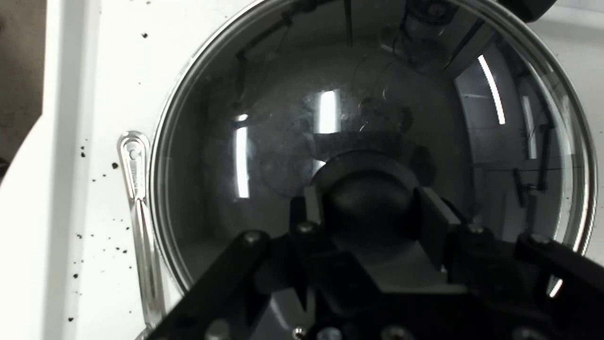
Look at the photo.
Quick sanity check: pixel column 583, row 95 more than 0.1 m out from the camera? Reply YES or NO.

YES

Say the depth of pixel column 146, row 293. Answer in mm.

346 mm

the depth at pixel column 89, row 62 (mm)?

326 mm

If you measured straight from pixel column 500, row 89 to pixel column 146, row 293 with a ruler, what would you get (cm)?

35.2 cm

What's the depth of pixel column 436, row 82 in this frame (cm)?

20.9 cm

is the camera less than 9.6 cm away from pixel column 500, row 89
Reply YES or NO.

NO

